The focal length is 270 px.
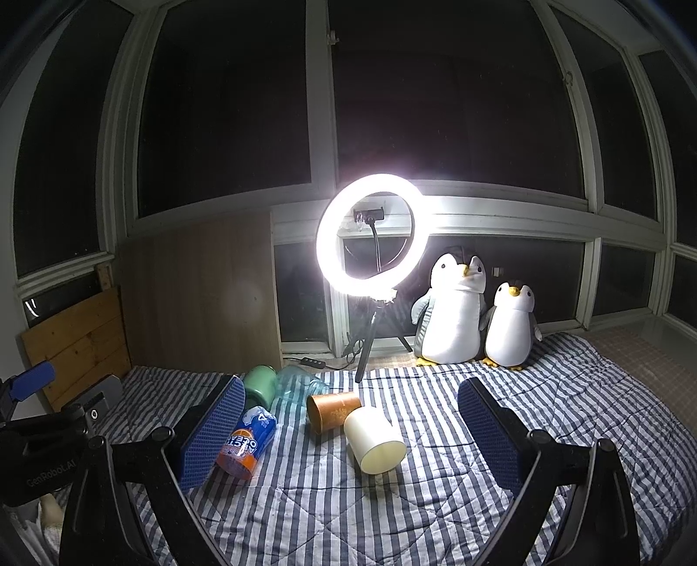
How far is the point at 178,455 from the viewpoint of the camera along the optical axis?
0.195 ft

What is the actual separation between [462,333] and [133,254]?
0.993 meters

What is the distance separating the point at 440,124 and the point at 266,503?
938 millimetres

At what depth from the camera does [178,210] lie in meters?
0.639

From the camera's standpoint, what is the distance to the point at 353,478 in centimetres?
35.9

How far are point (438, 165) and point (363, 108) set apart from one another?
261 millimetres

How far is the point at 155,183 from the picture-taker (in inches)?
24.71

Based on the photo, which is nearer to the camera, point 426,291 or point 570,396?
point 570,396

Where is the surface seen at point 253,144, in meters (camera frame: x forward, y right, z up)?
(0.604, -0.263, 0.426)

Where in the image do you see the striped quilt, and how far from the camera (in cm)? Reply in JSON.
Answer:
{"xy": [435, 500], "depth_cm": 29.9}

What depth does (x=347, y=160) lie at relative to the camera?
2.104 ft

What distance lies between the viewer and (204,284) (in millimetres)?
638

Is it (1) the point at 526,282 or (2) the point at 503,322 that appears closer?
(2) the point at 503,322

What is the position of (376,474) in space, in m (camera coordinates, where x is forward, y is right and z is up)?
(0.362, 0.042, -0.274)

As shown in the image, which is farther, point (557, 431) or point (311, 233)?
point (311, 233)

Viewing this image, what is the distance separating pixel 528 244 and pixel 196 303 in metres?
0.999

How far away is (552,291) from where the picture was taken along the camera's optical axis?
75.3 centimetres

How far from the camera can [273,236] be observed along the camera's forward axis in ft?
2.072
